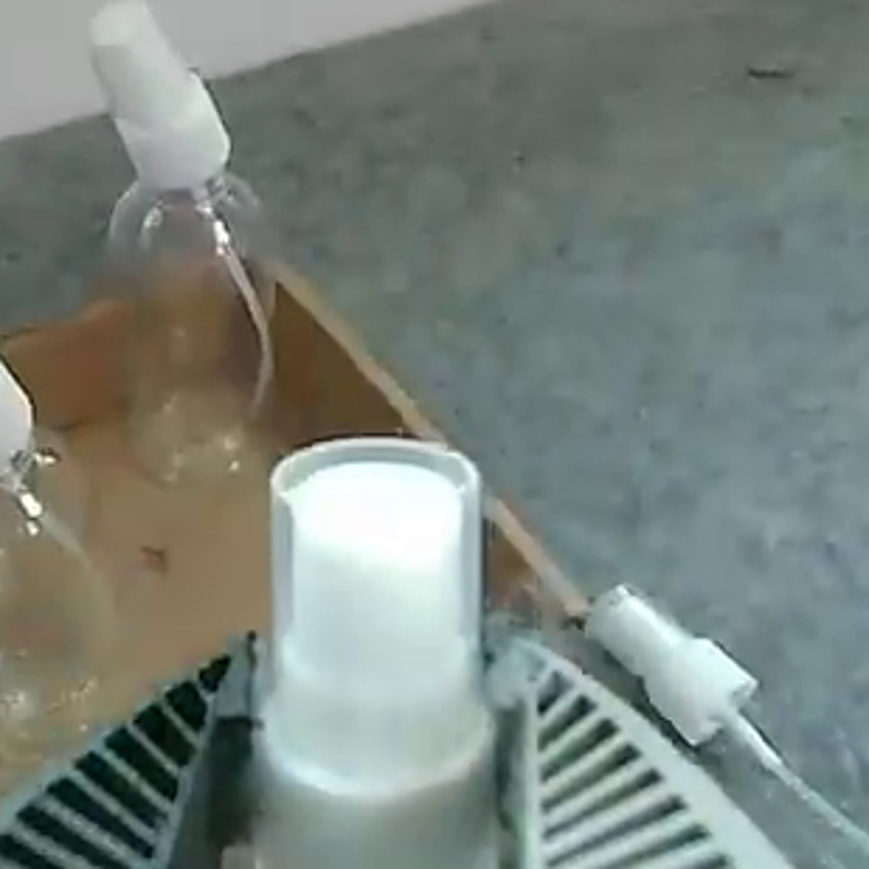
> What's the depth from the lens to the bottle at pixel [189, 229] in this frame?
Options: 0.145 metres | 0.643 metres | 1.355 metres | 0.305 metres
0.305 metres
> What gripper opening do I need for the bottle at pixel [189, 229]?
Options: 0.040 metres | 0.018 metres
0.040 metres
